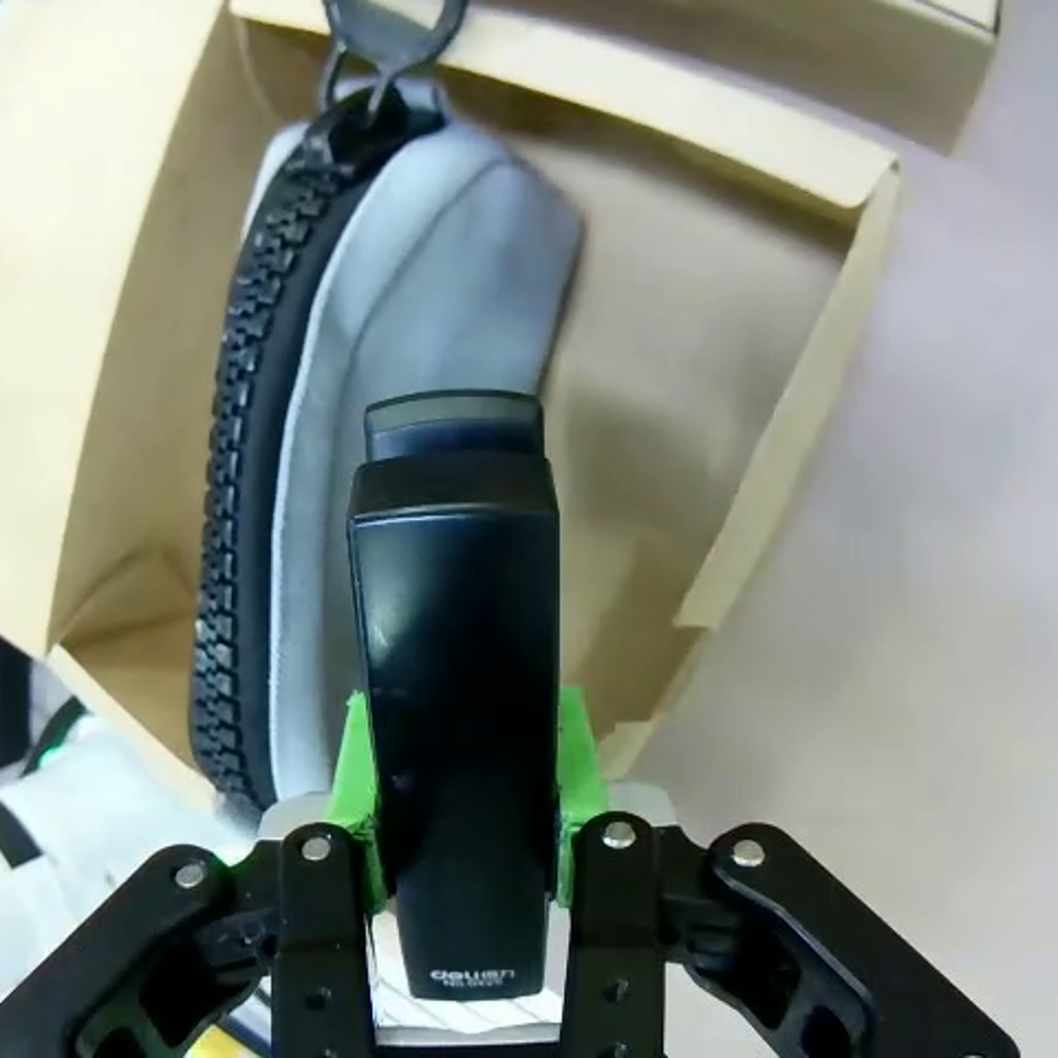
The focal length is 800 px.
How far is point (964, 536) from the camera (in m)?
0.199
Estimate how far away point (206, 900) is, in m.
0.096
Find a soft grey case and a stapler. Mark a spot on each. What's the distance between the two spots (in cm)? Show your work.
Soft grey case: pixel (422, 331), depth ≈ 19.9 cm
Stapler: pixel (455, 640), depth ≈ 10.5 cm
Difference in the image plane ≈ 6.7 cm
Depth difference = 19.9 − 10.5 = 9.4 cm
Total distance = √(difference in the image plane² + depth difference²) = √(6.7² + 9.4²) = 11.5 cm
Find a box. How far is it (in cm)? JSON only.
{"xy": [774, 508], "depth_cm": 16.2}
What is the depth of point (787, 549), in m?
0.227
